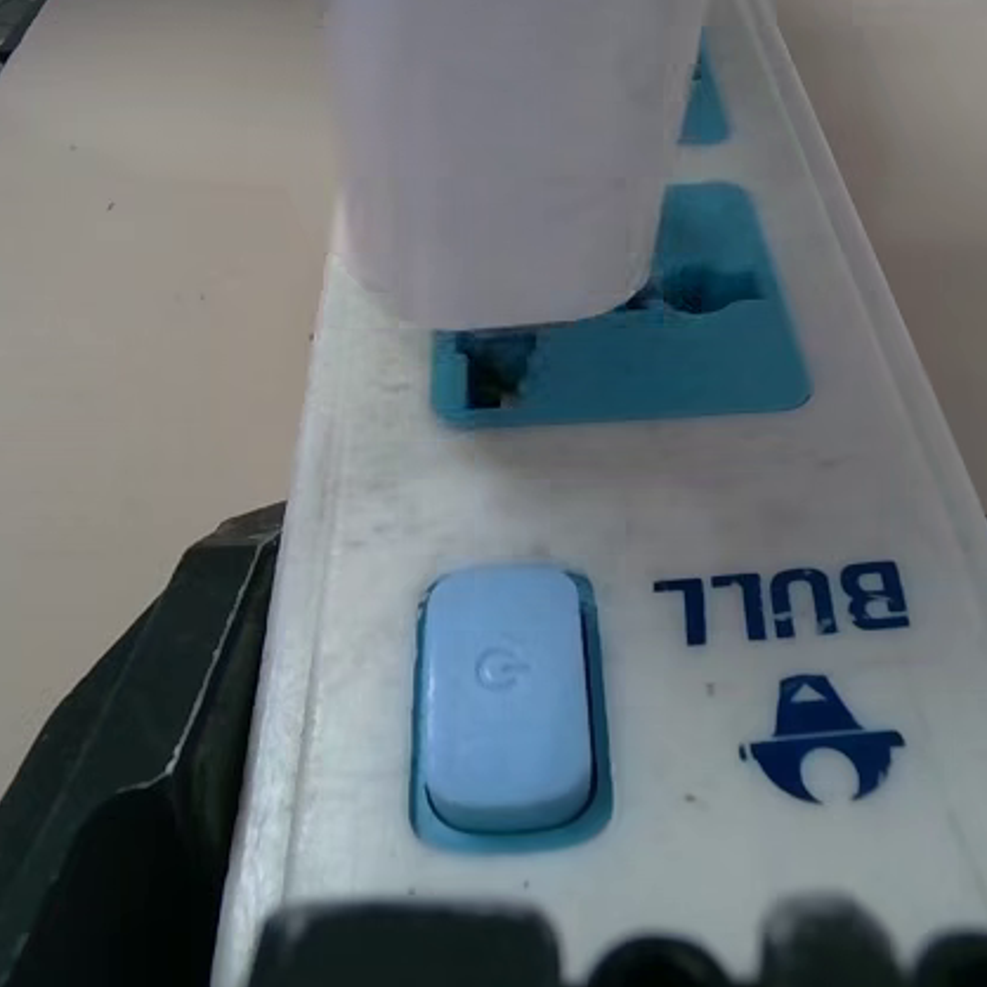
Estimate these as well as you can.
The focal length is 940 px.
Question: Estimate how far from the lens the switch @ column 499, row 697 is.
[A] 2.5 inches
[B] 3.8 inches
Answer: [A]

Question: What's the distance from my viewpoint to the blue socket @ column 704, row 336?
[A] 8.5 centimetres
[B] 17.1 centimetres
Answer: [A]

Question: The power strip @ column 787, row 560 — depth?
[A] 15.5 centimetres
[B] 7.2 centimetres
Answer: [B]

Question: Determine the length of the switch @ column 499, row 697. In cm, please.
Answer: 1.9 centimetres

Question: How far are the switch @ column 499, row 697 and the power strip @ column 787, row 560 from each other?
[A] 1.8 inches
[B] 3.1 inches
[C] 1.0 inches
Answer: [C]

